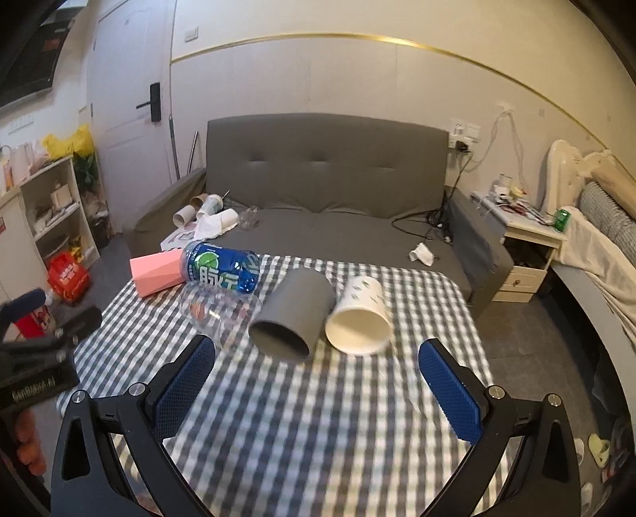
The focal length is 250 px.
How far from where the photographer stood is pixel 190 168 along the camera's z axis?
115.0 centimetres

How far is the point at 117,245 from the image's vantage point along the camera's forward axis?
1380 millimetres

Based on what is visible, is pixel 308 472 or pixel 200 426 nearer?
pixel 308 472

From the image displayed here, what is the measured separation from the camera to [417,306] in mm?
332

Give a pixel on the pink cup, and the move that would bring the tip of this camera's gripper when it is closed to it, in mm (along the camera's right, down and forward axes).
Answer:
[157,273], offset (-236, -27, 175)

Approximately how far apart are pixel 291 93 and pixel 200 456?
1231mm

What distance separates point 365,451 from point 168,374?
0.630 feet

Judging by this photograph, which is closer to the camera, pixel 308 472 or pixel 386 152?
pixel 308 472

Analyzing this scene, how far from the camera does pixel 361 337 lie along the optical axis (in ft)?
0.870

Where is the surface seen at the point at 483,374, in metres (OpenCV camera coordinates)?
(0.205, 0.132, 0.231)

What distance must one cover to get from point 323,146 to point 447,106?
2.087 ft

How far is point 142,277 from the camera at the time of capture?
0.945 ft

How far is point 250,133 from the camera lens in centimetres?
96.3

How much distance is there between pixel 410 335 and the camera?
0.948 feet

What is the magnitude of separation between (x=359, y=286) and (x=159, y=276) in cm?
28.3

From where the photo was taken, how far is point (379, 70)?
801 millimetres

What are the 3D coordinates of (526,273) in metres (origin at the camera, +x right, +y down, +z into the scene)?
(1.049, 0.032, 0.901)

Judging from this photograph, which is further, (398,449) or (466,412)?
(398,449)

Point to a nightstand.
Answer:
(529, 246)
